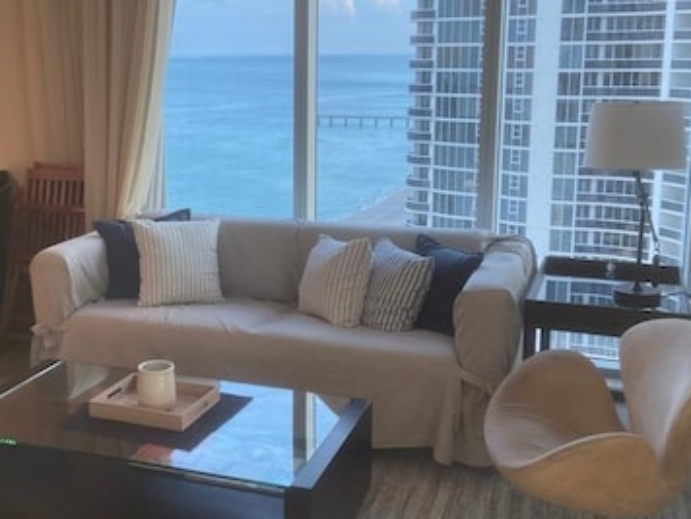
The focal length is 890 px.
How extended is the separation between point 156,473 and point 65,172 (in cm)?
240

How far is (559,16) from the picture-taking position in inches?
159

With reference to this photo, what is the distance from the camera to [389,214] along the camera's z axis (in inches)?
174

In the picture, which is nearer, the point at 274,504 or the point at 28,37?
the point at 274,504

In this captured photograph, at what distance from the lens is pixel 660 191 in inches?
163

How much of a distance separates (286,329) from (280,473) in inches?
39.6

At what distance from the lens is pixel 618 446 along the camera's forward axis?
7.93 ft

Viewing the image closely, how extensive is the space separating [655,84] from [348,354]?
6.16 feet

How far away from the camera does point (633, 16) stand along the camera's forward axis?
3.99 metres

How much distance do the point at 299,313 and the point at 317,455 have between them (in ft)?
3.80

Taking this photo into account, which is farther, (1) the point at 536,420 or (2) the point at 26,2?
(2) the point at 26,2

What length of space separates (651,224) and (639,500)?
176 centimetres

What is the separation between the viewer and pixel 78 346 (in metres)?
3.72

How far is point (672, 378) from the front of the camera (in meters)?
2.63

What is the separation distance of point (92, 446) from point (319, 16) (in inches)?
97.9

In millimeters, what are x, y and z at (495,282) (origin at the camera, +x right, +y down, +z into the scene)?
(546, 82, 3322)

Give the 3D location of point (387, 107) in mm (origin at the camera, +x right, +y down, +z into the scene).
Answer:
(200, -740, 4321)

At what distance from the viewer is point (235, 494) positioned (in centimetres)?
299

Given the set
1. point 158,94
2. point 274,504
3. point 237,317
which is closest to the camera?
point 274,504

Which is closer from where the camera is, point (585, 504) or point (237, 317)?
point (585, 504)

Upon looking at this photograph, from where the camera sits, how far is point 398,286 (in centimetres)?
359

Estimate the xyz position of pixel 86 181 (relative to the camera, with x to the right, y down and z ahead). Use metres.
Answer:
(-1.33, -0.40, 4.45)

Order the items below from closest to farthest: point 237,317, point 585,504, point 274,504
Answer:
point 585,504, point 274,504, point 237,317
